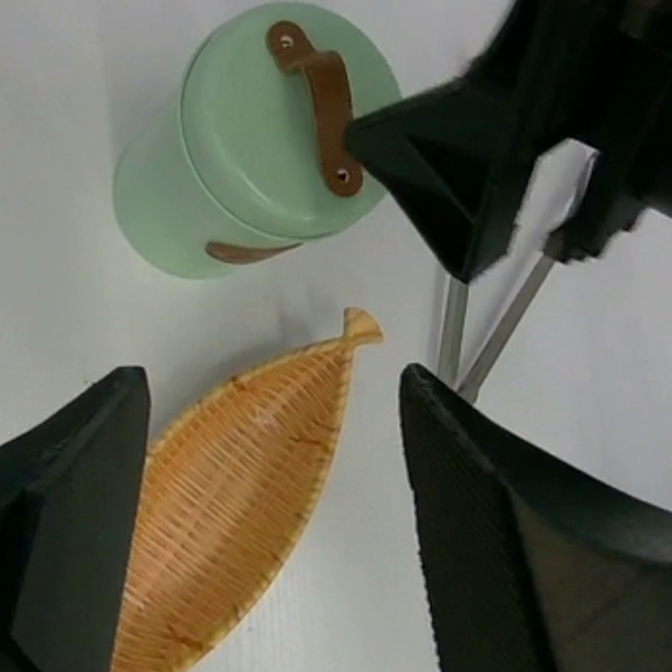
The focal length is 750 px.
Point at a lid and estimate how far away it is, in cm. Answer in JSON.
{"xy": [246, 108], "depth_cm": 32.6}
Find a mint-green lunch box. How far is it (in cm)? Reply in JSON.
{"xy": [242, 175], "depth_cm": 32.4}
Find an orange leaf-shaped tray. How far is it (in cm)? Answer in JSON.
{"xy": [235, 479], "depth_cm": 45.9}
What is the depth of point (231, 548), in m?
0.447
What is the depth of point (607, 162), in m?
0.219
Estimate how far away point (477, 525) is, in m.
0.093
